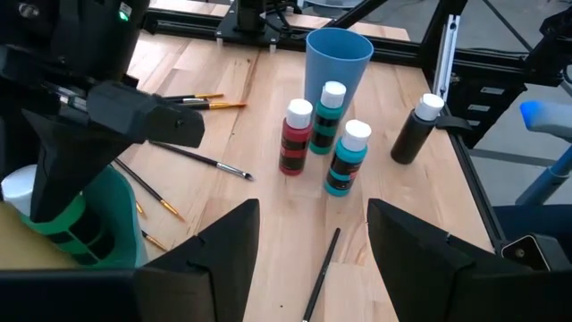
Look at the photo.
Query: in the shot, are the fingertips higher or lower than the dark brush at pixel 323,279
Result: In the shot, the fingertips appear higher than the dark brush at pixel 323,279.
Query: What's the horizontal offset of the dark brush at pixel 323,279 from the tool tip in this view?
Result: Roughly 2.4 centimeters right for the dark brush at pixel 323,279.
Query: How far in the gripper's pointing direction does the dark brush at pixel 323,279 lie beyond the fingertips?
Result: 13.5 centimeters or so.
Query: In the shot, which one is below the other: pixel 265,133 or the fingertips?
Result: The fingertips appear below pixel 265,133 in the shot.
